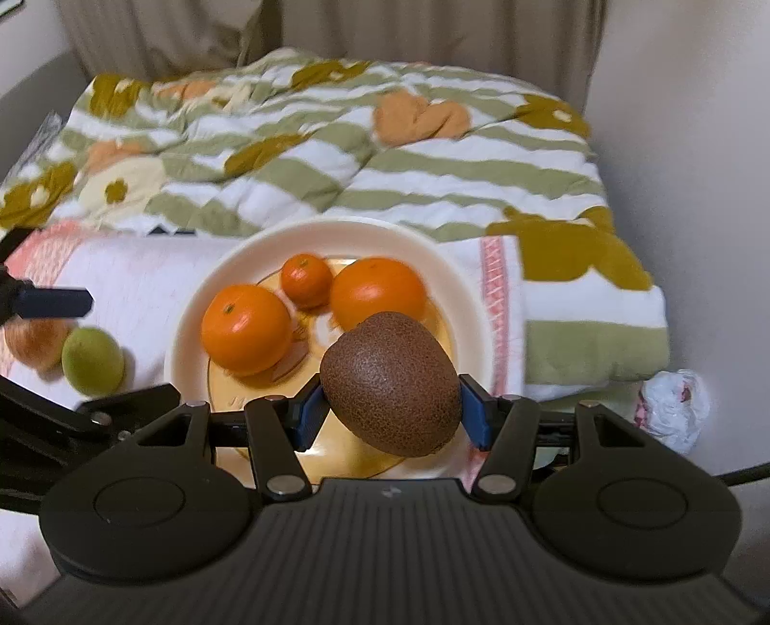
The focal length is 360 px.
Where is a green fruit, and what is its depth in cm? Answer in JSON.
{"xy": [93, 361], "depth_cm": 18.6}
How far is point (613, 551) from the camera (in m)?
0.035
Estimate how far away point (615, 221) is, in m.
0.806
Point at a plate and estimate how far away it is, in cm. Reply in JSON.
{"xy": [461, 307], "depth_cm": 22.3}
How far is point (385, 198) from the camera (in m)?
0.598
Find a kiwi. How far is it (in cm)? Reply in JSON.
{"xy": [390, 384], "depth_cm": 11.6}
